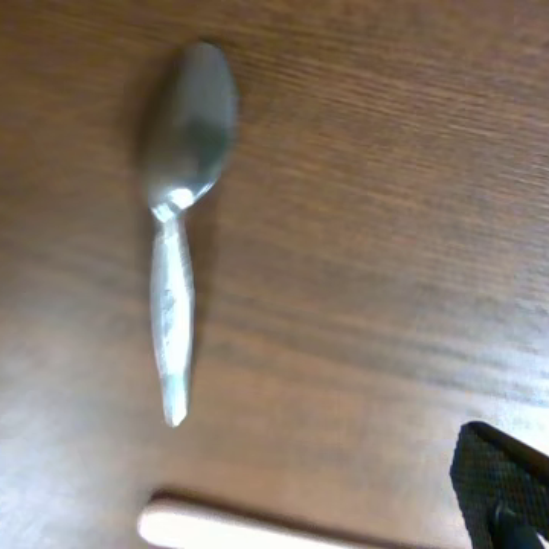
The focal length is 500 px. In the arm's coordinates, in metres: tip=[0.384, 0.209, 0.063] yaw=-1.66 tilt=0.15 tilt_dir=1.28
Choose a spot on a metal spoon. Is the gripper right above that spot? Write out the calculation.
Metal spoon: pixel (192, 130)
Where the gripper would land: (253, 288)
Offset right in the picture ≈ -0.017 m
Offset up in the picture ≈ 0.050 m
Picture right, in the arm's axes = (cos(yaw), sin(yaw)) = (cos(-1.66), sin(-1.66)) = (-0.089, -0.996)
Picture up, in the arm's axes = (-sin(yaw), cos(yaw)) = (0.996, -0.089)
Move = offset right * picture right + offset up * picture up = -0.017 * (-0.089, -0.996) + 0.050 * (0.996, -0.089) = (0.051, 0.012) m
New position = tip + move = (0.384, 0.209) + (0.051, 0.012) = (0.435, 0.221) m
Distance to move = sqrt(0.051^2 + 0.012^2) = 0.052 m
Lined up (within 0.02 m)? 0.052 >= 0.02, so no
